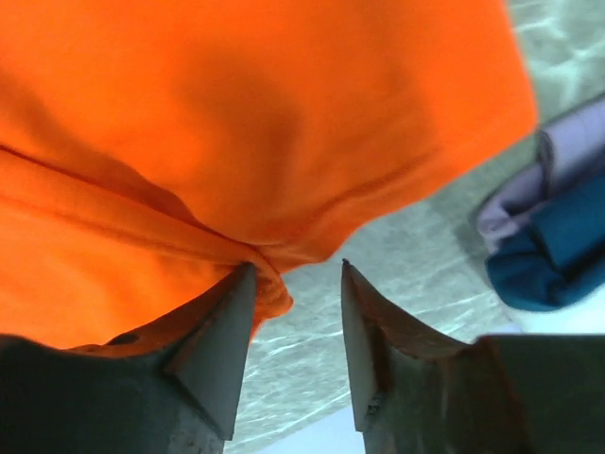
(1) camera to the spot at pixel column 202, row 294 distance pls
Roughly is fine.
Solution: 11 cm.
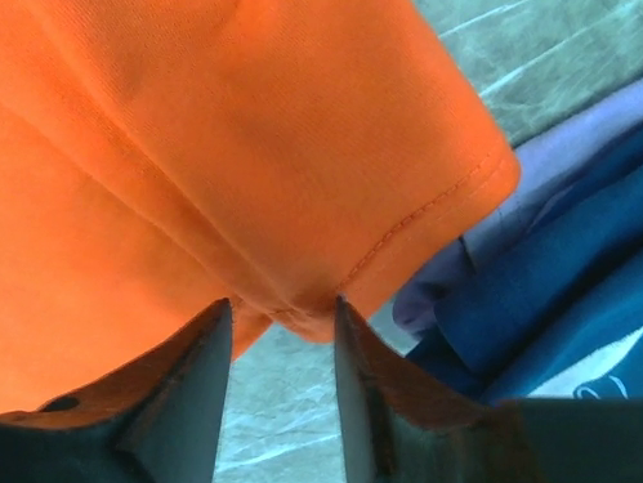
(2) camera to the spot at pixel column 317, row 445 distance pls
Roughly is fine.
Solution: 25 cm.
